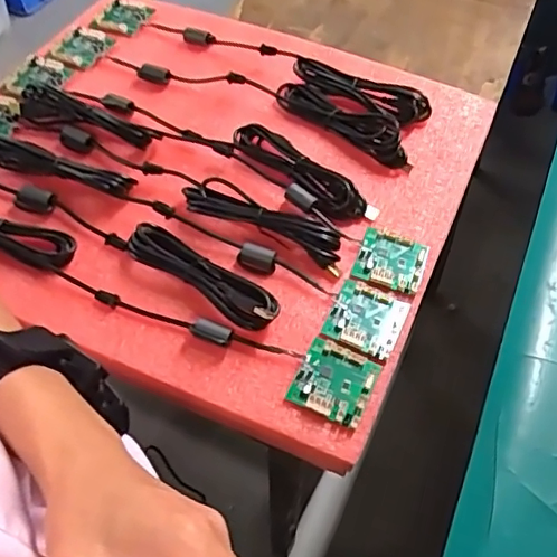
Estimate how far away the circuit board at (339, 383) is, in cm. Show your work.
Endpoints: (300, 365), (369, 398)
True span ≈ 6.0 cm
Apparent span = √((369 - 300)² + (398 - 365)²) = 76 px
Focal length ≈ 630 px
Depth = focal length × true span / apparent span = 630 × 6.0 / 76 = 49.7 cm
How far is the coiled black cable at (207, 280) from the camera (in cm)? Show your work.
Endpoints: (133, 231), (272, 321)
True span ≈ 13.6 cm
Apparent span = √((272 - 133)² + (321 - 231)²) = 166 px
Depth = focal length × true span / apparent span = 630 × 13.6 / 166 = 51.6 cm
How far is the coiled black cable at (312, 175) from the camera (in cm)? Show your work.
Endpoints: (242, 125), (371, 220)
True span ≈ 15.1 cm
Apparent span = √((371 - 242)² + (220 - 125)²) = 160 px
Depth = focal length × true span / apparent span = 630 × 15.1 / 160 = 59.5 cm
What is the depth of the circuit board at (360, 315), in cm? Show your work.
Endpoints: (333, 304), (400, 333)
True span ≈ 6.1 cm
Apparent span = √((400 - 333)² + (333 - 304)²) = 73 px
Depth = focal length × true span / apparent span = 630 × 6.1 / 73 = 52.6 cm
